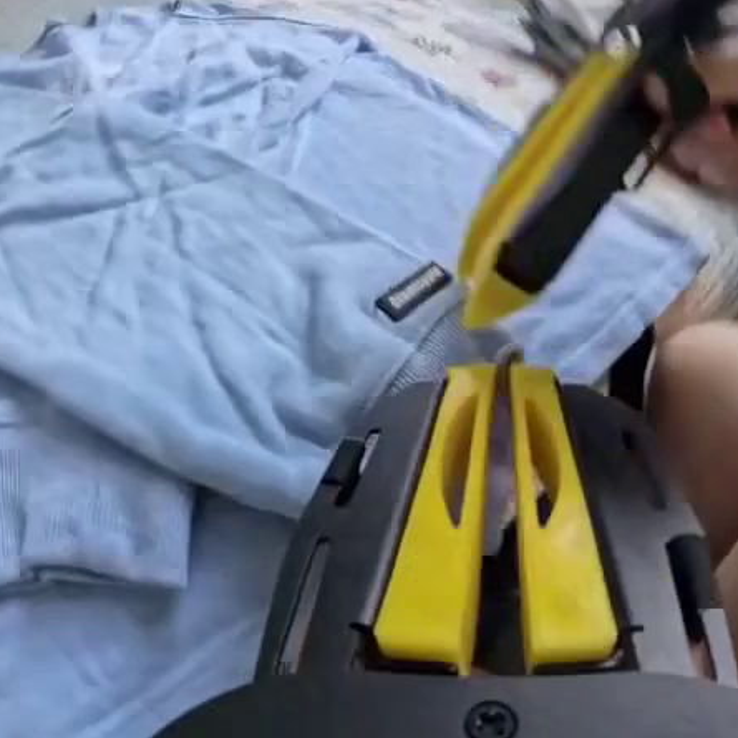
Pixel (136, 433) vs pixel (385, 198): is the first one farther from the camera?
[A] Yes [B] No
[B] No
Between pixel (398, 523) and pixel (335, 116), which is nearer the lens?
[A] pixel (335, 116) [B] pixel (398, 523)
[B] pixel (398, 523)
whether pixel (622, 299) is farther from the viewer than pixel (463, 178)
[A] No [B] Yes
[A] No
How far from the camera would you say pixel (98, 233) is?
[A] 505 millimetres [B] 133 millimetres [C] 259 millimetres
[C] 259 millimetres
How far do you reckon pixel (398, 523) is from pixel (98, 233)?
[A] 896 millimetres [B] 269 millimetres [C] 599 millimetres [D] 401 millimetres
[B] 269 millimetres
